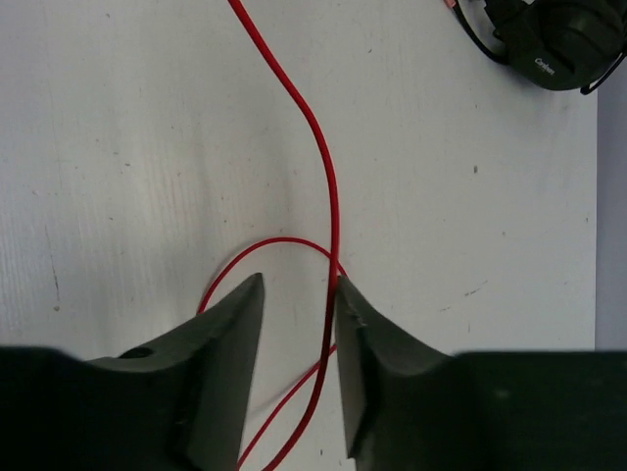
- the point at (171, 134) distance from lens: 216 mm
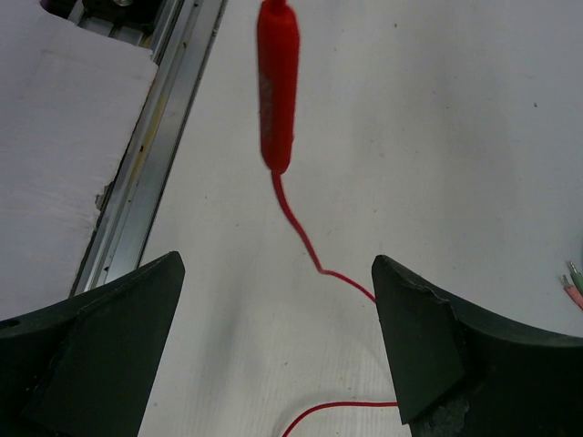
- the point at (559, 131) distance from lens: 467 mm
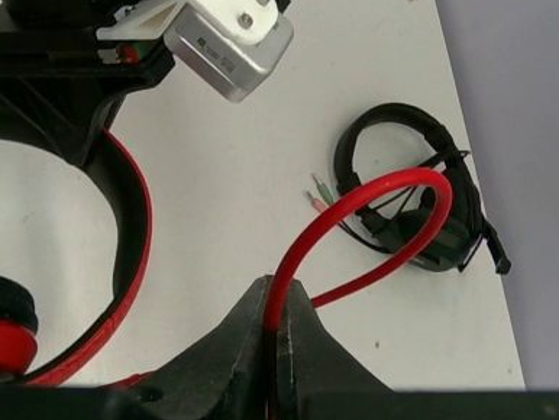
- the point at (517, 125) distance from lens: 694 mm
